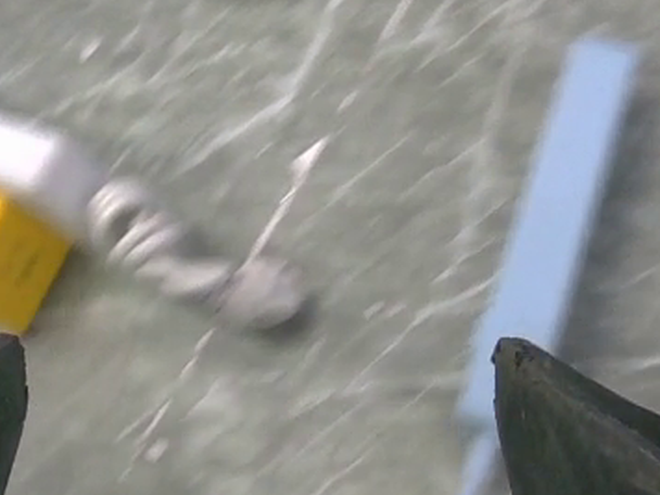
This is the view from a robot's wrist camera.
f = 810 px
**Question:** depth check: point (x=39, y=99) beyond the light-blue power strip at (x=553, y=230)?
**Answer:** Yes

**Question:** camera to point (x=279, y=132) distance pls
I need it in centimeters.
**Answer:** 42.9 centimeters

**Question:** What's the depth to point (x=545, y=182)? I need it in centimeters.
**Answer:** 33.3 centimeters

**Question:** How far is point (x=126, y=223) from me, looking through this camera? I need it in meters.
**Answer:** 0.377 meters

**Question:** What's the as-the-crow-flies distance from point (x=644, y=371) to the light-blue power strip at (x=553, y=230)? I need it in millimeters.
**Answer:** 68 millimeters

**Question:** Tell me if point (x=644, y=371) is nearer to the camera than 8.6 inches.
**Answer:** No

